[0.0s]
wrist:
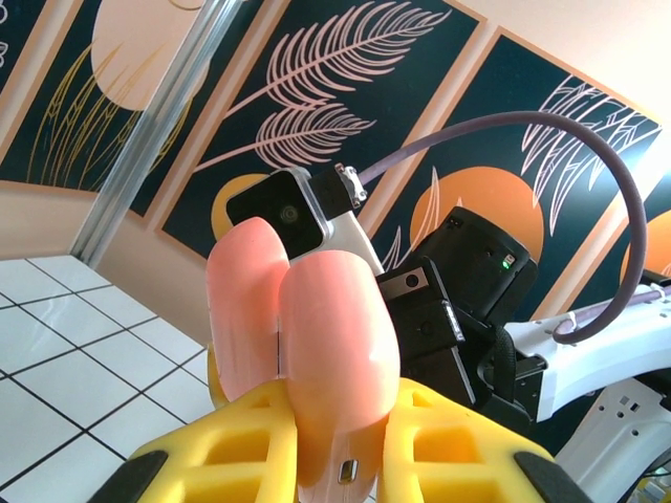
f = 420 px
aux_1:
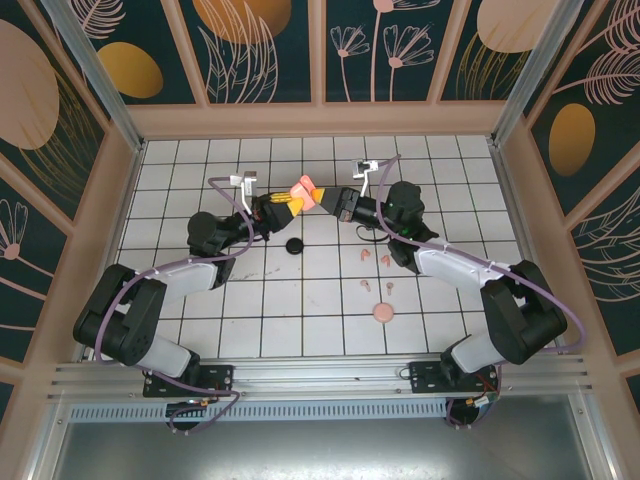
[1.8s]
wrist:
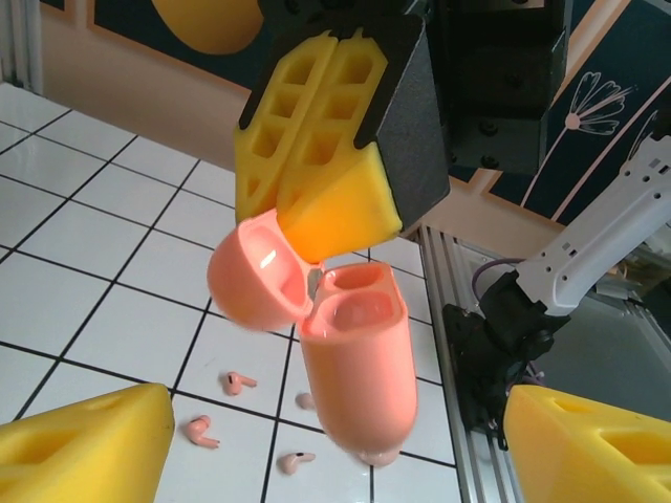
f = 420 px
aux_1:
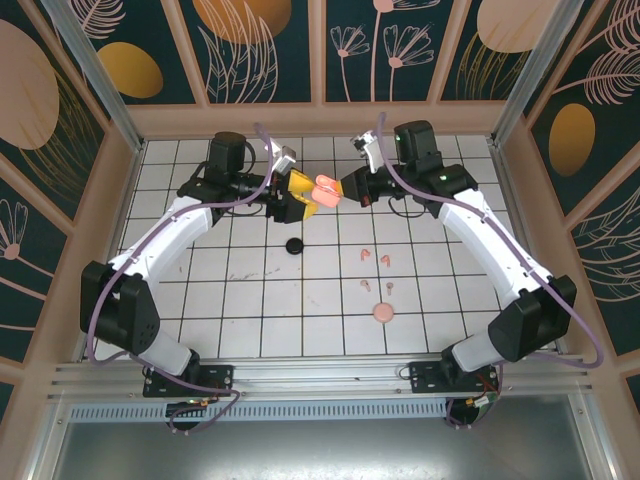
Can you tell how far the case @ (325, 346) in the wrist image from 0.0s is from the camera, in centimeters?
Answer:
approx. 6.9 centimetres
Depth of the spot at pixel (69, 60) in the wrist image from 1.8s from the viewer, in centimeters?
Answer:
approx. 65.8 centimetres
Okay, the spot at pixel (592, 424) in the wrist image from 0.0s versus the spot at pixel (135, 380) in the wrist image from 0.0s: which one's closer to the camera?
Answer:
the spot at pixel (592, 424) in the wrist image from 0.0s
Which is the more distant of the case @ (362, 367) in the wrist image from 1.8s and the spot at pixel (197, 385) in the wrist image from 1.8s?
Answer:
the spot at pixel (197, 385) in the wrist image from 1.8s
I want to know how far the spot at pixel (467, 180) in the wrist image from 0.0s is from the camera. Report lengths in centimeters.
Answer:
approx. 72.3 centimetres
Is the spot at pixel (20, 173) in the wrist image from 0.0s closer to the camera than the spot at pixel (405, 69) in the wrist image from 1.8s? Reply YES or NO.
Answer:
NO
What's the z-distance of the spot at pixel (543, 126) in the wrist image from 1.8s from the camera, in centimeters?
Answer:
approx. 13.5 centimetres
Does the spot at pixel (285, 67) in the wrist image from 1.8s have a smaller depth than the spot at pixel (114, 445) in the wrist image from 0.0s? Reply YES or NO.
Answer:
YES
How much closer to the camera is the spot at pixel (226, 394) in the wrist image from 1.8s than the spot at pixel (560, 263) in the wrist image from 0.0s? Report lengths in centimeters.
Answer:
32.1 centimetres
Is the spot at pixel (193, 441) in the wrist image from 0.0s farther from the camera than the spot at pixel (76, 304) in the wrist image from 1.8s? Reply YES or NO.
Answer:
NO
